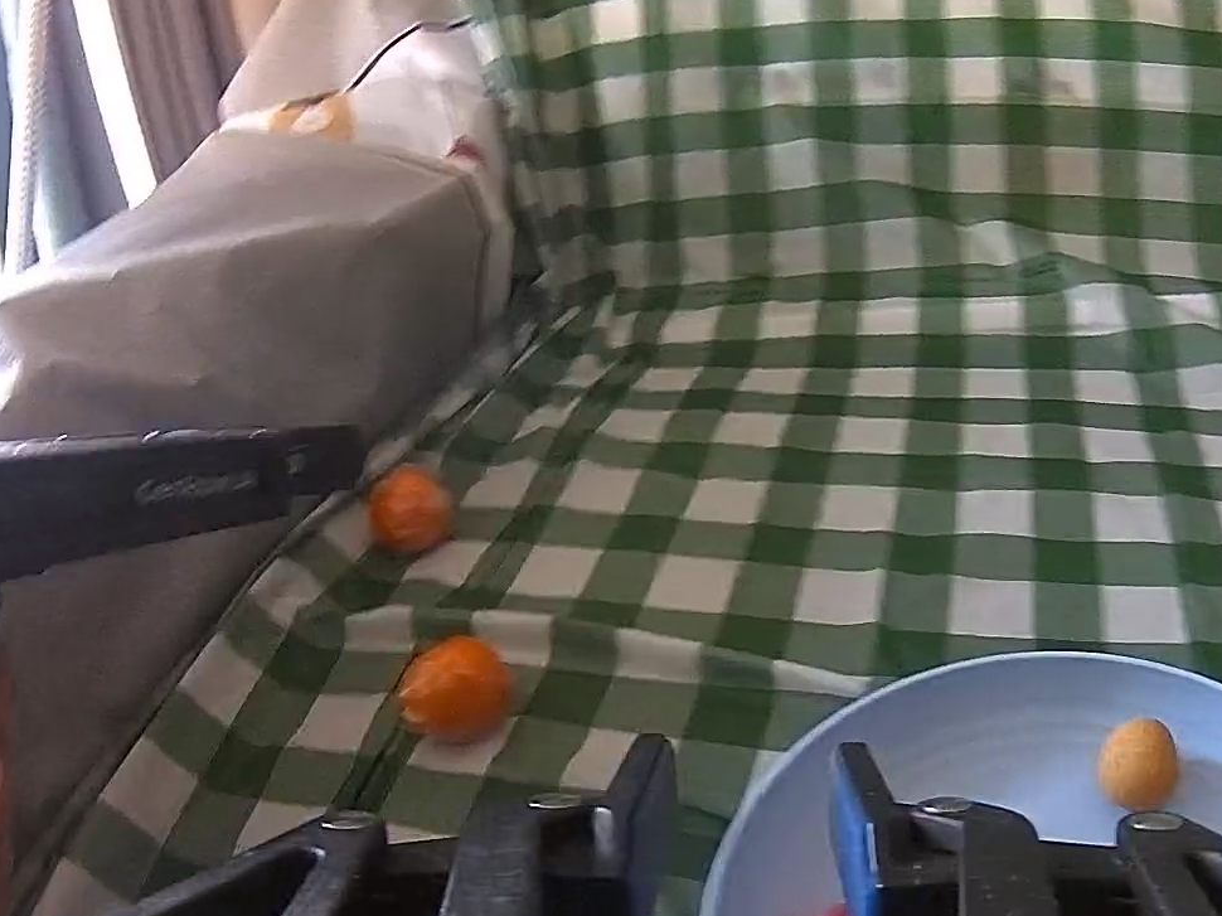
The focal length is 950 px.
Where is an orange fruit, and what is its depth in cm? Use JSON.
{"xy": [457, 682], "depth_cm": 30.9}
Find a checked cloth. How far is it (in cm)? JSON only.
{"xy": [1143, 180], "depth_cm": 52.2}
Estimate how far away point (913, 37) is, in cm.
52.8
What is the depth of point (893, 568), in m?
0.38
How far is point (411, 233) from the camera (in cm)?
44.7
